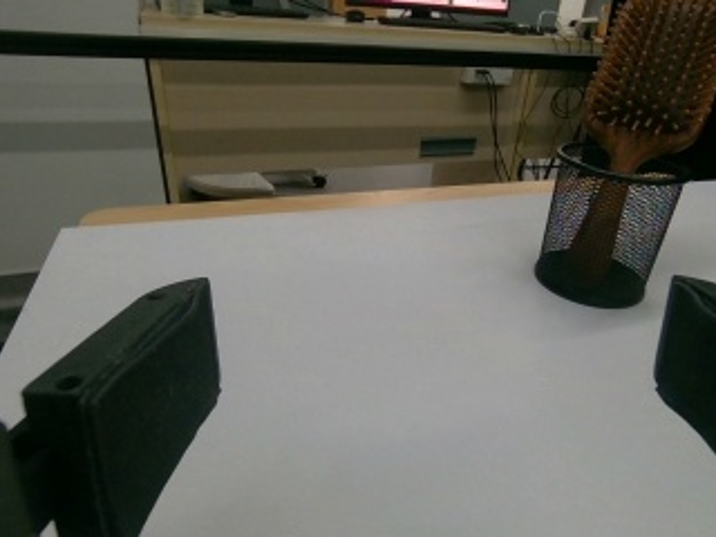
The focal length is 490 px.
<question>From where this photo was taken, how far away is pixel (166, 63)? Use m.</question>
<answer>approximately 1.262 metres</answer>
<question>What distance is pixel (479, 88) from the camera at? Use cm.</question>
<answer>approximately 156.6 centimetres</answer>
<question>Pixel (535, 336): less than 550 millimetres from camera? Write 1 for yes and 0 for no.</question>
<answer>1</answer>
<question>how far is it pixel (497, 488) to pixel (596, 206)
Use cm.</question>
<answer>approximately 19.9 centimetres</answer>
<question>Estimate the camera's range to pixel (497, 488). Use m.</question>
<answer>approximately 0.205 metres</answer>
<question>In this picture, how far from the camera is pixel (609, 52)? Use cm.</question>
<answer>approximately 34.6 centimetres</answer>
